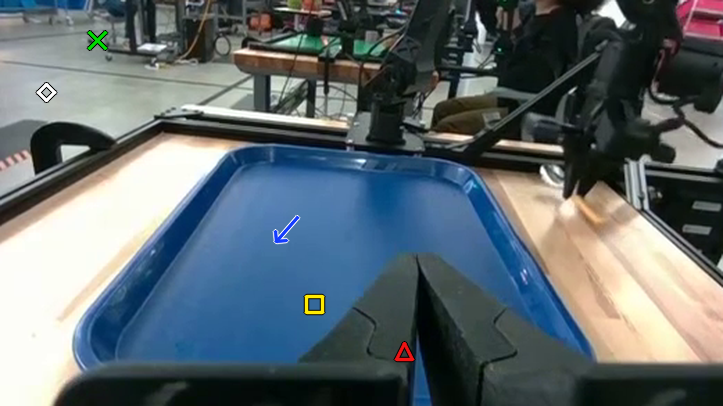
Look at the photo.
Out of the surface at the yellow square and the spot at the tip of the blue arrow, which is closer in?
surface at the yellow square
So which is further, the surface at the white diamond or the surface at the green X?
surface at the green X
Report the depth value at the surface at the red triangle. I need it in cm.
6
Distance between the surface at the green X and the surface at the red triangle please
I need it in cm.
640
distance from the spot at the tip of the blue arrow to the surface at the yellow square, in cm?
10
